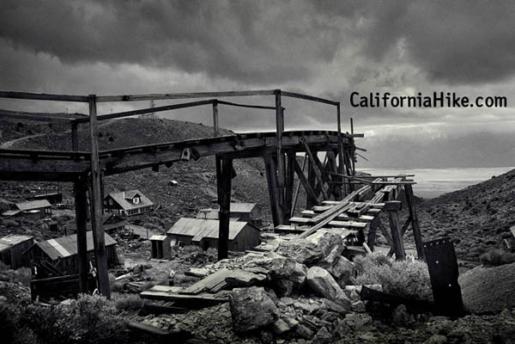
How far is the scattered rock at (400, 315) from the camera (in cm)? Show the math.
Edge pixels: (401, 304), (400, 325)
Real span ≈ 24.0 cm
Span in the image = √((401 - 400)² + (325 - 304)²) = 21 px
Focal length ≈ 360 px
Distance from the camera = focal length × real span / span in the image = 360 × 24.0 / 21 = 411.4 cm
